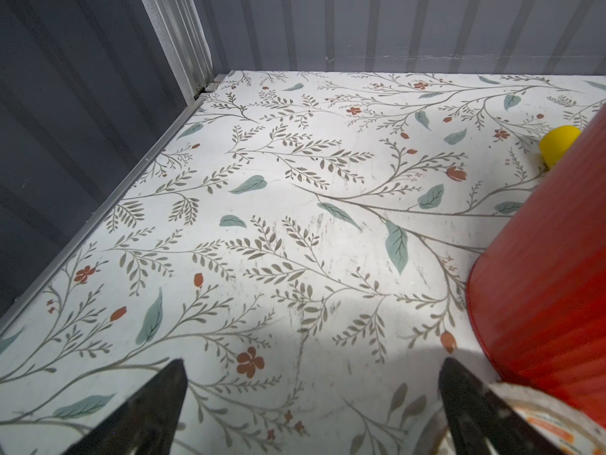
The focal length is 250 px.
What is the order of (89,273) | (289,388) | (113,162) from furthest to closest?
(113,162), (89,273), (289,388)

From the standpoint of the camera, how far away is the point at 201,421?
0.127 m

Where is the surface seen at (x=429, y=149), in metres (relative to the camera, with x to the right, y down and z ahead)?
(0.116, -0.066, 0.229)

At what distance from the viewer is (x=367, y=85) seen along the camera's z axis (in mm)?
308

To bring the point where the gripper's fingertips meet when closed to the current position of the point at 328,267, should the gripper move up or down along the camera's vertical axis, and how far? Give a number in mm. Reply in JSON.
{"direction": "up", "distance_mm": 26}

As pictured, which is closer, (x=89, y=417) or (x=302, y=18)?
(x=89, y=417)

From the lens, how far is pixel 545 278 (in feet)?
0.291

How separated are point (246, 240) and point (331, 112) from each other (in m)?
0.174

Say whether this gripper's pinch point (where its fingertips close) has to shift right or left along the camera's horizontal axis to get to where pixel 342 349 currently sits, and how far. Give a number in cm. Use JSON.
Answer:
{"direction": "right", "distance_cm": 1.9}

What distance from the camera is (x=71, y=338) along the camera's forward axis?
160mm

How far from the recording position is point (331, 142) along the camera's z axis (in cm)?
25.0

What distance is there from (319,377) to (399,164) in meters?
0.171

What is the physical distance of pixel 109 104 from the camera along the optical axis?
301mm

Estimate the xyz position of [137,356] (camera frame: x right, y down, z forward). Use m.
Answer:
(-0.094, 0.069, 0.149)

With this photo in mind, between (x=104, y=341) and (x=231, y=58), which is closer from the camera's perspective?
(x=104, y=341)

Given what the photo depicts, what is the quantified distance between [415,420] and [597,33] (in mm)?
441

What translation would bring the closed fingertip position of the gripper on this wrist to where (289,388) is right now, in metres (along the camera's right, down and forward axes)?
(-0.009, 0.026, 0.037)

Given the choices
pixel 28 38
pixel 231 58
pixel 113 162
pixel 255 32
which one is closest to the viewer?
pixel 28 38

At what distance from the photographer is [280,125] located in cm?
27.6

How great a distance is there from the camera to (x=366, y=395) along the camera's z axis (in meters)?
0.125

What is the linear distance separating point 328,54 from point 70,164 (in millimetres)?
335

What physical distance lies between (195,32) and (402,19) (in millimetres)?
291

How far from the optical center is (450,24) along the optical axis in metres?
0.306

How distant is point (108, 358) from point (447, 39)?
44.9cm

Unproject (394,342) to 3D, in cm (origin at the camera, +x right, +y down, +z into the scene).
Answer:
(5.0, 5.9, 13.7)

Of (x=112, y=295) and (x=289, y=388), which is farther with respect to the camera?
(x=112, y=295)

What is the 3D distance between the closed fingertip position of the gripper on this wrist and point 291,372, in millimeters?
47
